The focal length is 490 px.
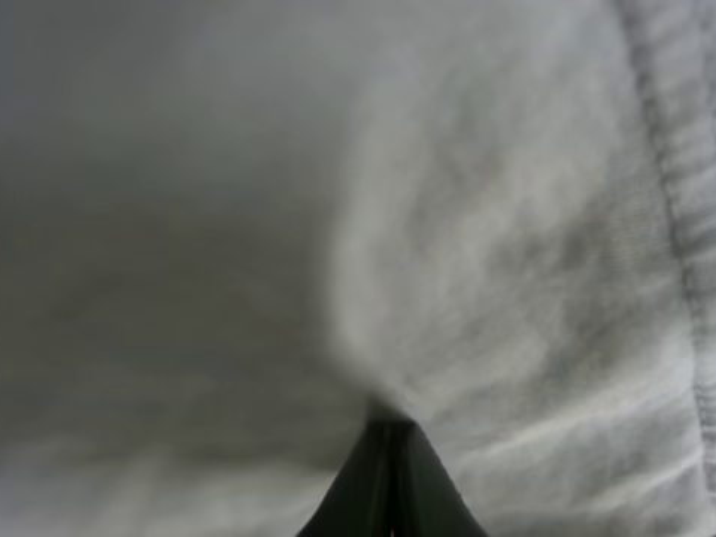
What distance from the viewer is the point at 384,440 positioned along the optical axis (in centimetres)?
8.2

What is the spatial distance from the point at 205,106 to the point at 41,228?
0.030 meters

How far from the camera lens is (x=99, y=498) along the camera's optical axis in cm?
10.5

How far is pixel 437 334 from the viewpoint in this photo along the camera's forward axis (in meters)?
0.073

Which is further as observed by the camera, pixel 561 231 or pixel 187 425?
pixel 187 425

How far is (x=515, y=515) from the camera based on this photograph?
3.86 inches

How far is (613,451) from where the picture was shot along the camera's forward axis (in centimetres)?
8.8

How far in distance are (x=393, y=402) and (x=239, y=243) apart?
0.129 ft

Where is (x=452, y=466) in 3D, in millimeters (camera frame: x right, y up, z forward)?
(18, -38, 92)

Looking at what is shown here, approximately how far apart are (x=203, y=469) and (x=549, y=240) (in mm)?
81

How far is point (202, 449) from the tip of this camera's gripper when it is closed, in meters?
0.036

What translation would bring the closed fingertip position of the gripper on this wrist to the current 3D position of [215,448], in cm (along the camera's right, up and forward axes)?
(-3.4, 0.0, 0.0)

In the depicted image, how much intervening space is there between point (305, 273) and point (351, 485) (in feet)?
0.098

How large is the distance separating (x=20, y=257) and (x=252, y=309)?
3.1 centimetres

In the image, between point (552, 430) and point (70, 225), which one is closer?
point (70, 225)

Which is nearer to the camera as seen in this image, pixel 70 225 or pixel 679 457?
pixel 70 225

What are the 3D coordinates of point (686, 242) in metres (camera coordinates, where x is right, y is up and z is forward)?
(0.042, 0.003, 0.059)

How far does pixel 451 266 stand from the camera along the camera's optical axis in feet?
0.211

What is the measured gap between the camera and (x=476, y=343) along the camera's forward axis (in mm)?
74

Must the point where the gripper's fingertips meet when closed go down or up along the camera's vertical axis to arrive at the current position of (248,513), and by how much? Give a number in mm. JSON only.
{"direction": "down", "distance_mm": 20}

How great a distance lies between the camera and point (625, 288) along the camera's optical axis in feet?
0.211

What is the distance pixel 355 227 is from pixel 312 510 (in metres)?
0.075

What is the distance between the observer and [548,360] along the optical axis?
75 millimetres

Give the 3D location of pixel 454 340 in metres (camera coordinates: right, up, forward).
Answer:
(0.015, -0.011, 0.074)

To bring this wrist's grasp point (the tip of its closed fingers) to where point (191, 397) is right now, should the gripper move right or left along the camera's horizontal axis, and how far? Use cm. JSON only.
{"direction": "left", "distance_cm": 3.5}
